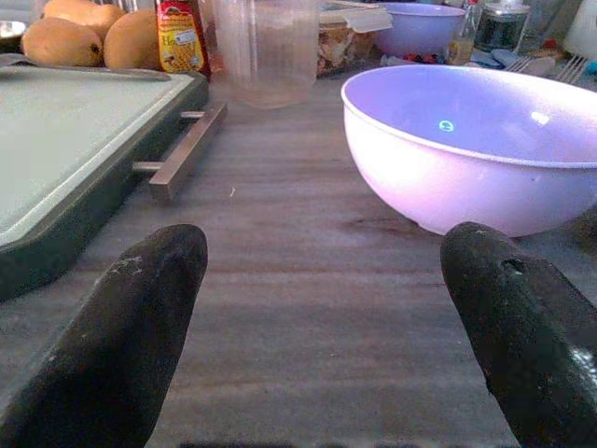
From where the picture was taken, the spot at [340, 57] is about 415 millimeters away.
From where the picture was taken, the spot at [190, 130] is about 260 millimeters away.
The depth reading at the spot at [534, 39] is 597 millimeters.
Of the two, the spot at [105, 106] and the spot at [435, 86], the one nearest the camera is the spot at [435, 86].
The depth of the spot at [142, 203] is 210 millimeters.
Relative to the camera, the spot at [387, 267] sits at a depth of 176 millimeters.
